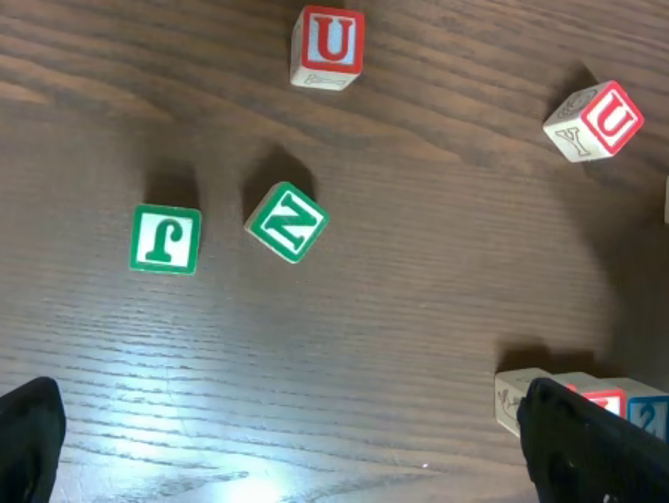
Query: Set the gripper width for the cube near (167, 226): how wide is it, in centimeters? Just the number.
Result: 2.9
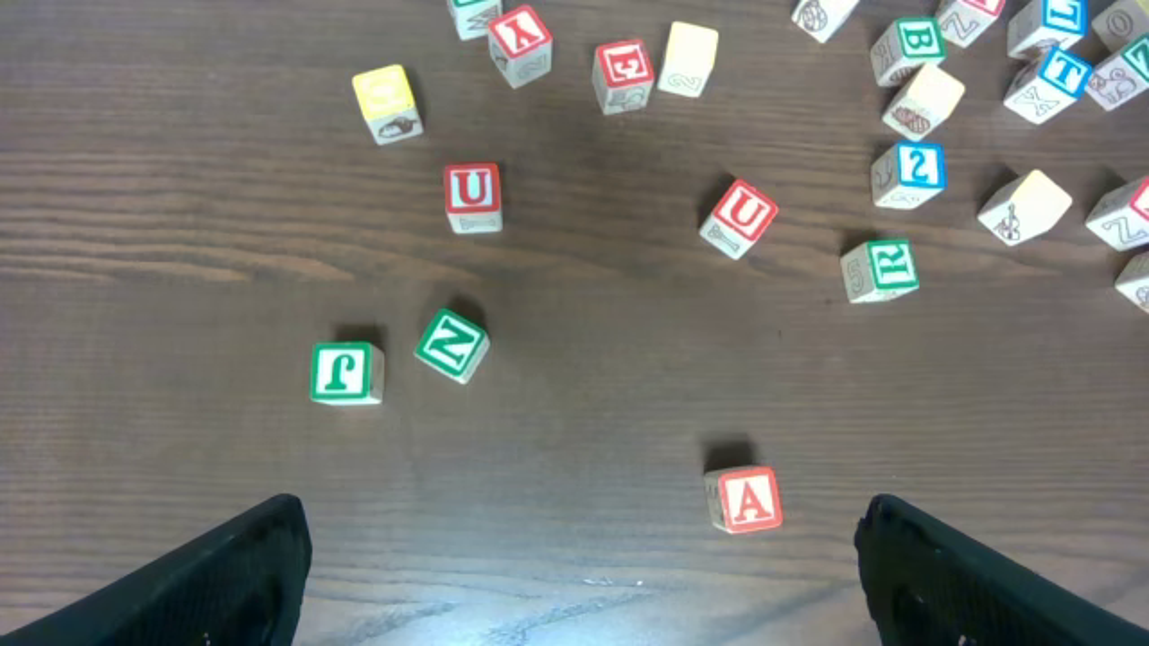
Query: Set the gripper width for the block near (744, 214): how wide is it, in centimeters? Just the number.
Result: 3.0
